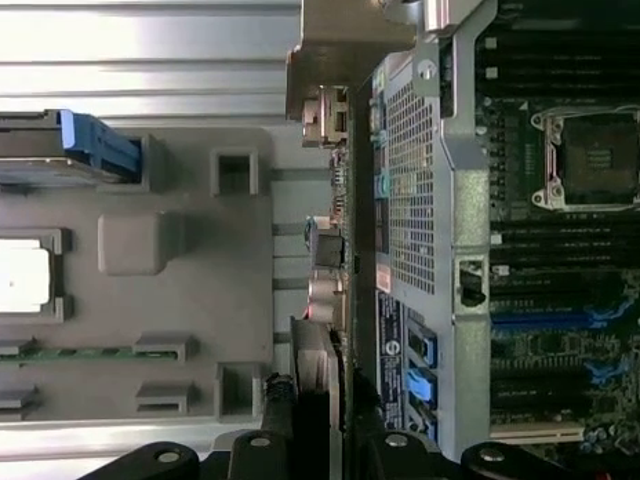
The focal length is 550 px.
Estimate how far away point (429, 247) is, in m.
0.27
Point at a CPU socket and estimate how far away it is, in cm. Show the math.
Pixel: (597, 146)
Endpoints: (595, 108), (595, 211)
Span in the image = 211 - 108 = 103 px
Physical span ≈ 7.5 cm
Distance from the camera = focal length · physical span / span in the image = 550 · 7.5 / 103 = 40.0 cm
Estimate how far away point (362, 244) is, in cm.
38.7
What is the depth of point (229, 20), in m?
0.39
